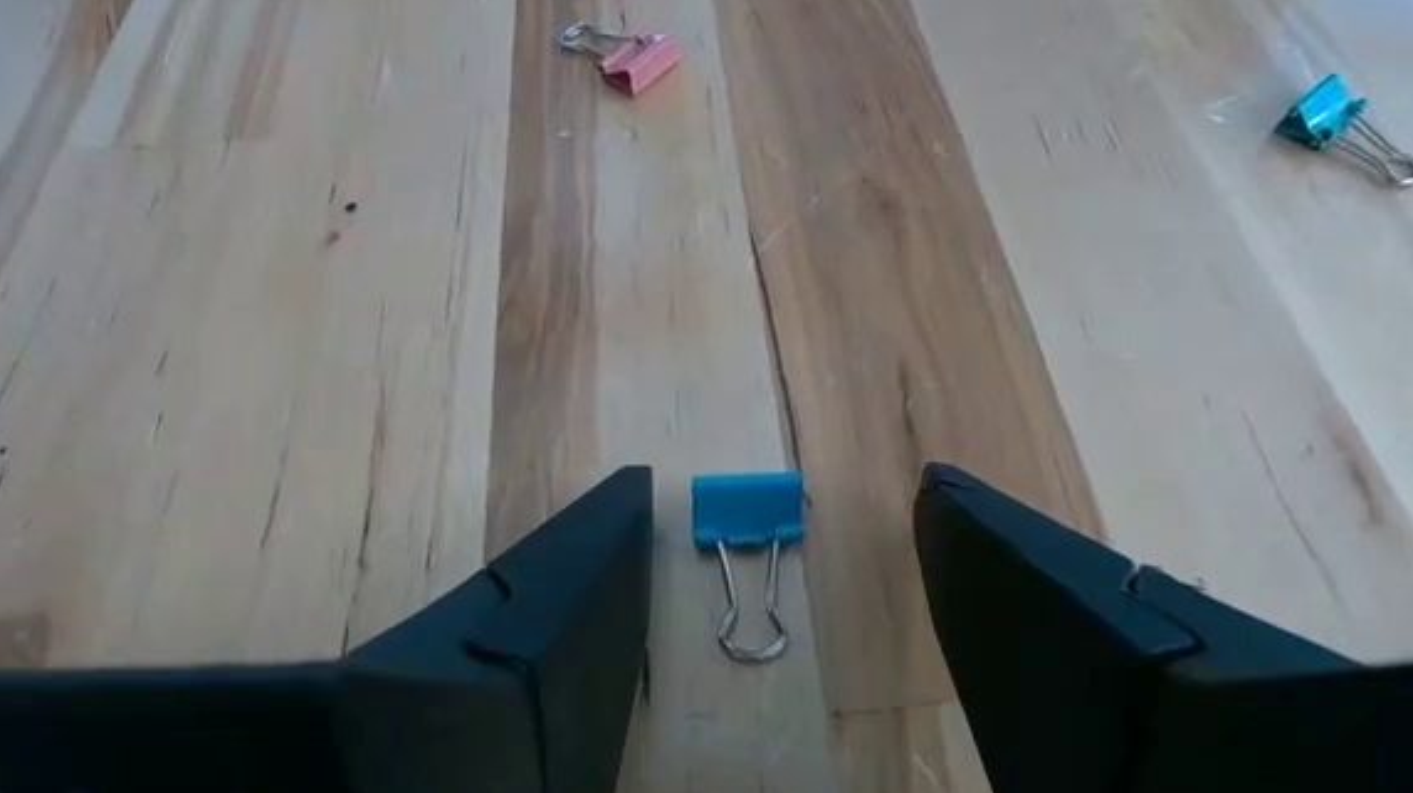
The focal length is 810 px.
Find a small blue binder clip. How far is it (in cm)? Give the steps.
Location: (744, 505)
Edges: (748, 475), (748, 660)
Apparent size = 660 - 475 = 185 px
Actual size ≈ 2.5 cm
Depth = focal length × actual size / apparent size = 810 × 2.5 / 185 = 10.9 cm
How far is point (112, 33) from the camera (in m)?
0.18
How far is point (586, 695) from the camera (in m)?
0.07
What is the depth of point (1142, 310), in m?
0.13
